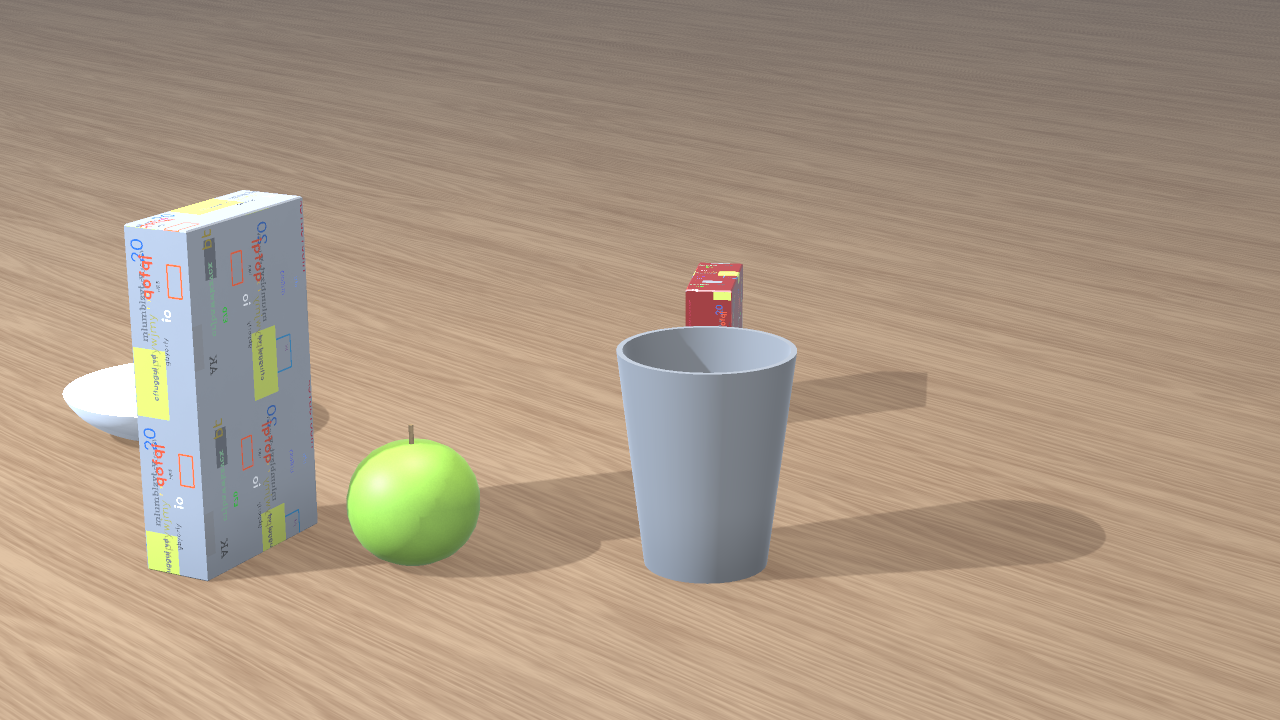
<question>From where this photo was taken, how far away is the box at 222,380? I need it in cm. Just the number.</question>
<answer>108.2</answer>
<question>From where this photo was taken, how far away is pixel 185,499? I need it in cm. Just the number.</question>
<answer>108.5</answer>
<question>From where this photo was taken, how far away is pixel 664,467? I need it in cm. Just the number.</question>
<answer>106.9</answer>
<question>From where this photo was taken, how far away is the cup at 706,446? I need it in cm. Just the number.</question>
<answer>105.8</answer>
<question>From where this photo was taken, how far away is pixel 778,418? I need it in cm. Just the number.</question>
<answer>107.3</answer>
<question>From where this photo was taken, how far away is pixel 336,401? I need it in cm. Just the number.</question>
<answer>139.3</answer>
